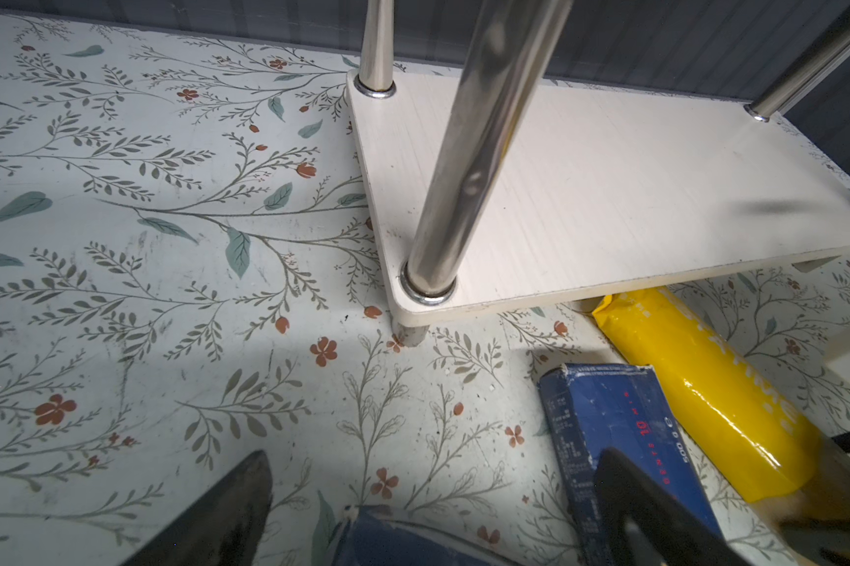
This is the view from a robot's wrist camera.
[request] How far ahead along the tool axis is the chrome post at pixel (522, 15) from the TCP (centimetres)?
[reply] 3.1 cm
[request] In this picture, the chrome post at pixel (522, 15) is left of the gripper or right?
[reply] right
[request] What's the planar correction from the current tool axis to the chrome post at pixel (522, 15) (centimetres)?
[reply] 2.2 cm to the right, 10.4 cm up
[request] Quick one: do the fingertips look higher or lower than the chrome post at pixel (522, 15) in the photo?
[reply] lower
